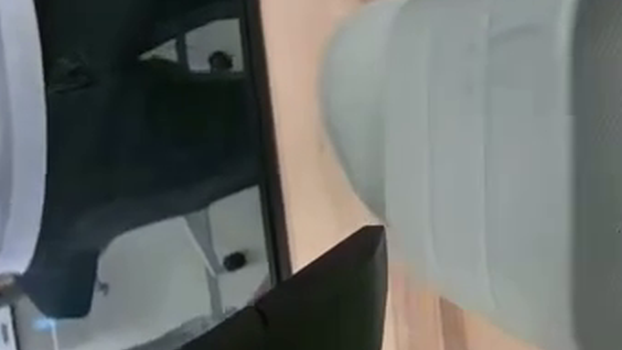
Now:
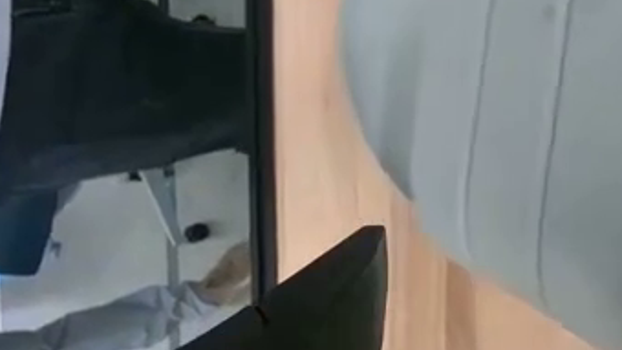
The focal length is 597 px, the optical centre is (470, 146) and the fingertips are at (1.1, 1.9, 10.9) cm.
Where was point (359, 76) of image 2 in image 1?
[340, 130]
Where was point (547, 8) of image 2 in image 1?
[469, 84]
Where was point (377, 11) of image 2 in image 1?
[346, 71]
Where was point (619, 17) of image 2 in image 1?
[518, 86]
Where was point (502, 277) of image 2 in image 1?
[464, 297]
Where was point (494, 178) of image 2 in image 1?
[446, 214]
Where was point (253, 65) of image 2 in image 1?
[255, 114]
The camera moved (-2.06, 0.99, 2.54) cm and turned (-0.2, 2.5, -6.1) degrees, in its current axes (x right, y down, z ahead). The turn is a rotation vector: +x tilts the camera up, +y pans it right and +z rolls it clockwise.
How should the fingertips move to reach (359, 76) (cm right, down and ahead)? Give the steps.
Match in image 1: (340, 130)
Lens distortion: small
Without the rotation = (340, 130) rotated by (0.2, -2.5, 6.1) degrees = (315, 112)
Disparity in x = 315 - 359 = -44 px
Pixels from centre = 315 - 470 = -155 px
Depth = (focal length * move right - pixels from centre * move ahead) / disparity = (597 * (-2.06) - (-155) * 2.54) / (-44) = (-1229.82 - (-393.7)) / (-44) = -836.12 / (-44) = 19.0 cm
Right of the camera = (x - centre x) * depth / focal length = (359 - 470) * 19.0 / 597 = -3.5 cm
Down from the camera = (y - centre y) * depth / focal length = (76 - 146) * 19.0 / 597 = -2.2 cm
From the fingertips = (right, down, depth) - fingertips = (-3.5, -2.2, 19.0) - (1.1, 1.9, 10.9) = (-4.6, -4.1, 8.1) cm
Is that point where the fingertips would close? no
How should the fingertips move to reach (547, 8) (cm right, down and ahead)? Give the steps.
Match in image 1: (469, 84)
Lens distortion: small
Without the rotation = (469, 84) rotated by (0.2, -2.5, 6.1) degrees = (450, 81)
Disparity in x = 450 - 547 = -97 px
Pixels from centre = 450 - 470 = -20 px
Depth = (focal length * move right - pixels from centre * move ahead) / disparity = (597 * (-2.06) - (-20) * 2.54) / (-97) = (-1229.82 - (-50.8)) / (-97) = -1179.02 / (-97) = 12.2 cm
Right of the camera = (x - centre x) * depth / focal length = (547 - 470) * 12.2 / 597 = 1.6 cm
Down from the camera = (y - centre y) * depth / focal length = (8 - 146) * 12.2 / 597 = -2.8 cm
From the fingertips = (right, down, depth) - fingertips = (1.6, -2.8, 12.2) - (1.1, 1.9, 10.9) = (0.5, -4.7, 1.3) cm
Is that point where the fingertips would close? no
